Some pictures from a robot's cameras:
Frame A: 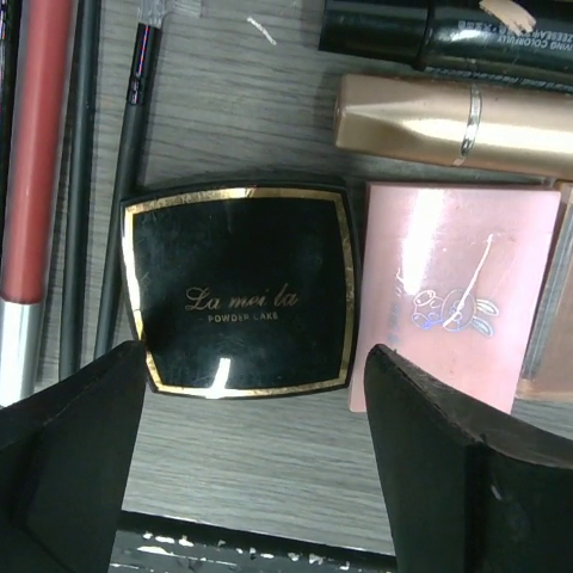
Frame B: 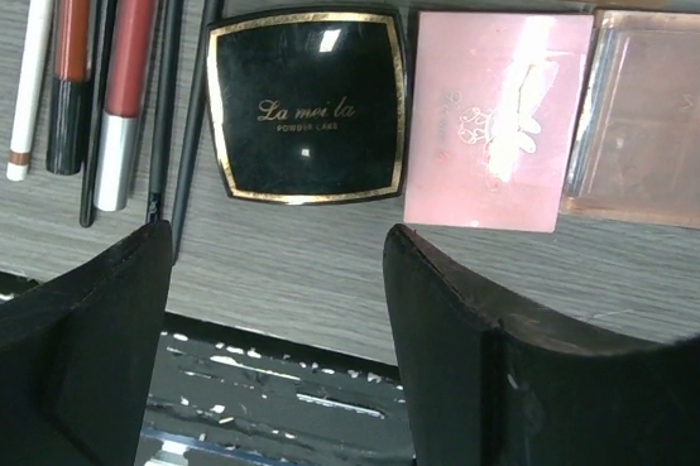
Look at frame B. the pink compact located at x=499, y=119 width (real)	5 centimeters
